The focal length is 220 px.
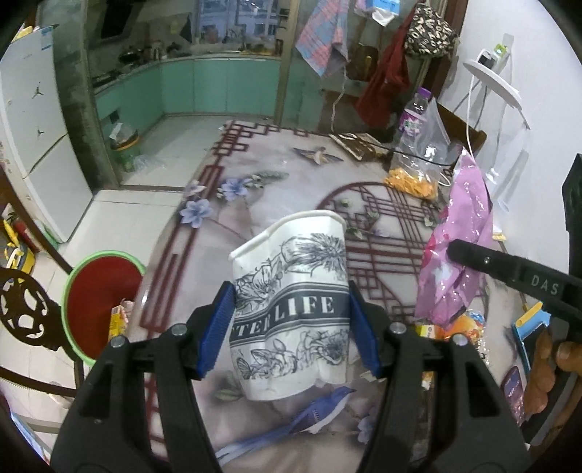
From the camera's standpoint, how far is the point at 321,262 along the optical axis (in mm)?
96

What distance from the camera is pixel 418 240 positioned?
406 millimetres

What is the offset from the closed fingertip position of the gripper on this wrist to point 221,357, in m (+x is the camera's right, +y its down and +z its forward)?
(-0.082, 0.121, 0.098)

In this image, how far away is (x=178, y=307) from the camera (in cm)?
25.9

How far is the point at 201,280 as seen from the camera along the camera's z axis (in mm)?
291

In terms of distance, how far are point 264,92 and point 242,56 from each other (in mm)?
499

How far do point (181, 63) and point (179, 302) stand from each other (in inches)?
103.58

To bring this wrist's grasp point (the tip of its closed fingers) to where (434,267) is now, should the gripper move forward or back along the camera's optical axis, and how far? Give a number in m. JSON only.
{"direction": "forward", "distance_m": 0.020}

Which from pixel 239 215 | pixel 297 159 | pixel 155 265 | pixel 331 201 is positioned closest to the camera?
pixel 155 265

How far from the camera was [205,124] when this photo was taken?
211.4cm

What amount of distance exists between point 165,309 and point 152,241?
109.4cm

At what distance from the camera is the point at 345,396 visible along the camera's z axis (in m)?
0.213

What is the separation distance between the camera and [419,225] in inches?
17.18

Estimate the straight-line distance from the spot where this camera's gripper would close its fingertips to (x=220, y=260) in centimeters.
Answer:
21.2

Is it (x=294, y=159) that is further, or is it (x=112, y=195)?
(x=112, y=195)

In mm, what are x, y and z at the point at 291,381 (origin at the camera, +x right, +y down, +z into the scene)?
(1, 62, 75)

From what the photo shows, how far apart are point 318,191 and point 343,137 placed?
247 millimetres

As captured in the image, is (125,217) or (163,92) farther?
(163,92)

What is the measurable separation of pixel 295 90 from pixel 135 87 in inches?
67.42

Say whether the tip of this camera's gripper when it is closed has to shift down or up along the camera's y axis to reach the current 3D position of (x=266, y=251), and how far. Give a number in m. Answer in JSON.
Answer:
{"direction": "up", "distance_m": 0.023}

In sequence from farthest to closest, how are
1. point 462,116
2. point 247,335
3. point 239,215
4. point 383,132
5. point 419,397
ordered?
point 383,132 → point 462,116 → point 239,215 → point 247,335 → point 419,397

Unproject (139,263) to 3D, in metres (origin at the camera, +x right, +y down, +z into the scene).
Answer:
(-0.290, 0.069, 0.358)

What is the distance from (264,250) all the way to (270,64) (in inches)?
96.33

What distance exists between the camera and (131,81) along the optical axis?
1329 mm

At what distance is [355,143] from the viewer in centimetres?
57.0

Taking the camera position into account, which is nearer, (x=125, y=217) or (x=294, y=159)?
(x=294, y=159)

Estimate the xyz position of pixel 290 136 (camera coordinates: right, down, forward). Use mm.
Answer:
(1, -260, 597)
